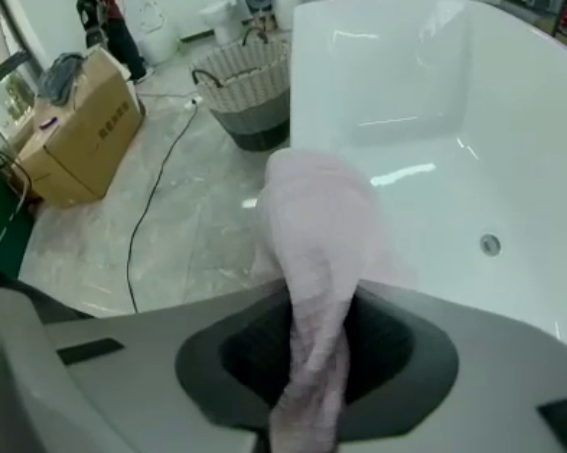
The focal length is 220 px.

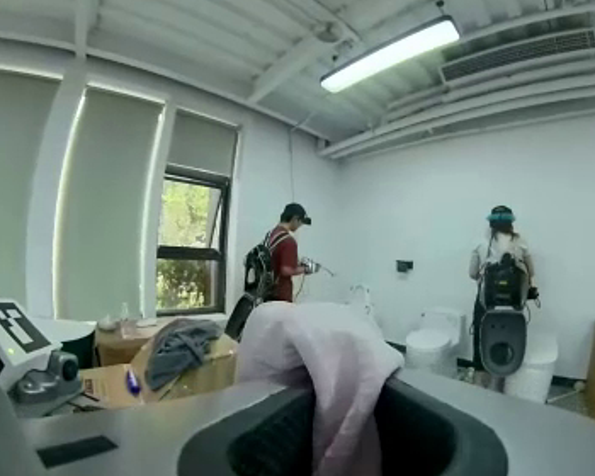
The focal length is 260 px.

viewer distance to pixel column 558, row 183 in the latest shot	1.513 m.
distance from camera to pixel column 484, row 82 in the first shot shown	0.444 m.
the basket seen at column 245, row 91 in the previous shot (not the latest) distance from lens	0.658 m.
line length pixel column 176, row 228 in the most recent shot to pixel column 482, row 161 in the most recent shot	3.229 m.
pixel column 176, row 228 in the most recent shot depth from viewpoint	2.680 m.
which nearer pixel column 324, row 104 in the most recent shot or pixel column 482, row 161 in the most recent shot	Pixel column 482, row 161 in the most recent shot.
